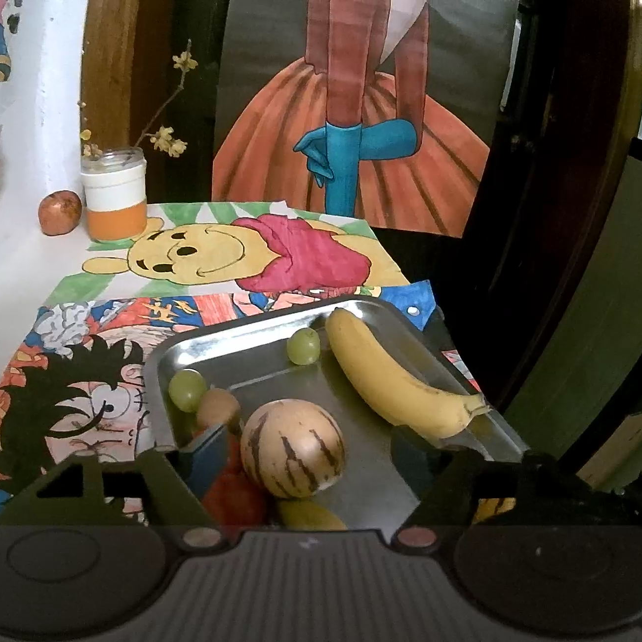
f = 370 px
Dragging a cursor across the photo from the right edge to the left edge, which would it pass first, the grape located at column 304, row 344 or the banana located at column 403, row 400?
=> the banana
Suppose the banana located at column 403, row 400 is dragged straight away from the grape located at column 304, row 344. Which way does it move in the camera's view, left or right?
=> right
